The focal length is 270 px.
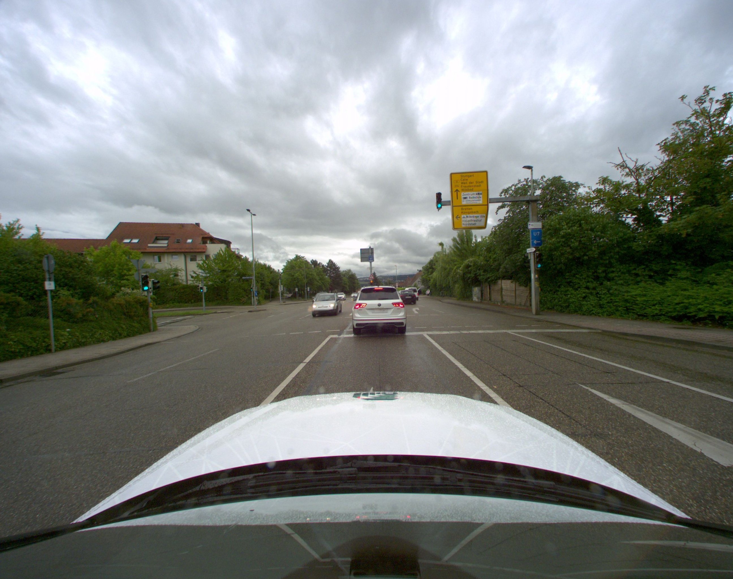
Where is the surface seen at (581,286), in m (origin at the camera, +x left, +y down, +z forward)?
(-10.19, -0.06, 13.30)

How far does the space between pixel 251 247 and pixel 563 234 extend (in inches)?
1059

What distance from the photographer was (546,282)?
50.9ft

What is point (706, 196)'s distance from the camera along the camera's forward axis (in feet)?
34.9

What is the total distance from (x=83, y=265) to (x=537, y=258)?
20.8 meters

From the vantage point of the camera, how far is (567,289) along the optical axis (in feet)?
46.1

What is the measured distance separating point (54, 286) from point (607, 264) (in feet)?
70.1

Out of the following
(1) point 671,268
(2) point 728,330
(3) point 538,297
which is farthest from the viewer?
(3) point 538,297

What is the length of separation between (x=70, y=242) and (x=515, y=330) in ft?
213

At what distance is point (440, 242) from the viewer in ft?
149

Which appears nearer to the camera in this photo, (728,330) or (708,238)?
(728,330)

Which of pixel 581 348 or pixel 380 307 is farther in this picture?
pixel 380 307

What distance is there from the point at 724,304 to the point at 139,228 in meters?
64.7

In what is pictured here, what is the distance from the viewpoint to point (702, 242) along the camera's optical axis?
1098 centimetres

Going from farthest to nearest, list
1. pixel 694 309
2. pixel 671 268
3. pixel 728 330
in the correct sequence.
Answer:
1. pixel 671 268
2. pixel 694 309
3. pixel 728 330

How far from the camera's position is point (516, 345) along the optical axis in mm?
7012

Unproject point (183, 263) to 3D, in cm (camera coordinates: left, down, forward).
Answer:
(3068, -399, 4476)

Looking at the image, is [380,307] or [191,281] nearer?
[380,307]

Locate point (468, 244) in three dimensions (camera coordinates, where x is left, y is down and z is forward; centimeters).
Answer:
(-1022, -448, 2907)

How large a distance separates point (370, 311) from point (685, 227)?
12.1 metres

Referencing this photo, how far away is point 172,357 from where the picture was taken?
24.8 feet

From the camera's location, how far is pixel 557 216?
13.2 m

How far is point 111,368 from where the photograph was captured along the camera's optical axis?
652 centimetres
